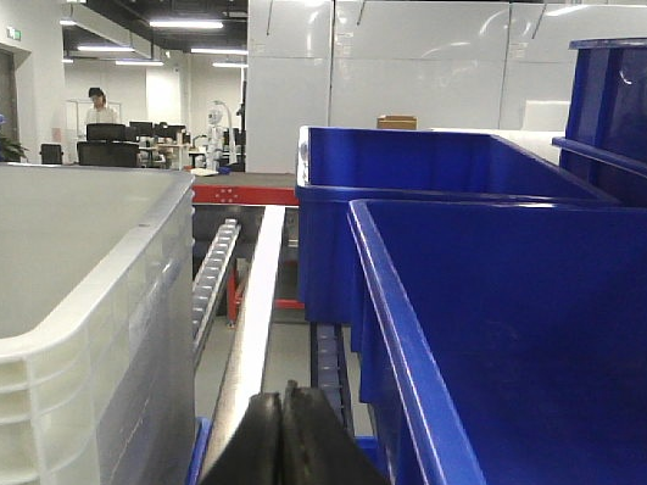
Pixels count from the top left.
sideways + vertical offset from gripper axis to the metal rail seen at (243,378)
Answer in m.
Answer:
0.033 meters left, 0.213 meters down
